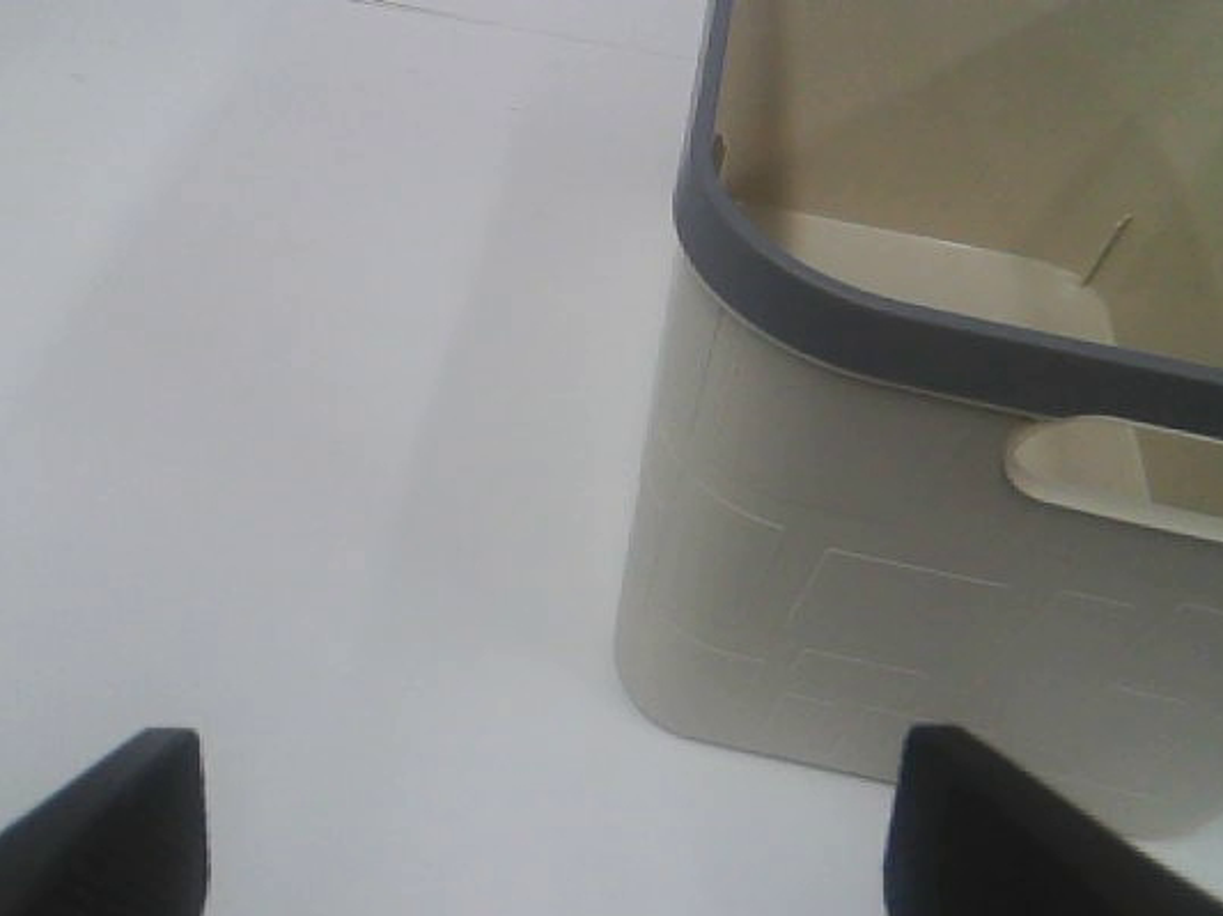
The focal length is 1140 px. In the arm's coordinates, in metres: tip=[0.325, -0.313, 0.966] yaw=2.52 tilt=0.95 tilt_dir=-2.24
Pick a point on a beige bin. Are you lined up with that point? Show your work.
Beige bin: pixel (962, 554)
Going straight down, the gripper lands: below the image
Error right in the image ≈ 0.114 m
Error up in the image ≈ 0.107 m
Image right, in the arm's axes = (cos(yaw), sin(yaw)) = (cos(2.52), sin(2.52)) = (-0.813, 0.582)
Image up, in the arm's axes = (-sin(yaw), cos(yaw)) = (-0.582, -0.813)
Move = error right × image right + error up × image up = 0.114 × (-0.813, 0.582) + 0.107 × (-0.582, -0.813) = (-0.155, -0.021) m
New position = tip + move = (0.325, -0.313) + (-0.155, -0.021) = (0.170, -0.334) m
Distance to move = √((-0.155)² + (-0.021)²) = 0.156 m
Lined up (within 0.02 m)? 0.156 ≥ 0.02, so no
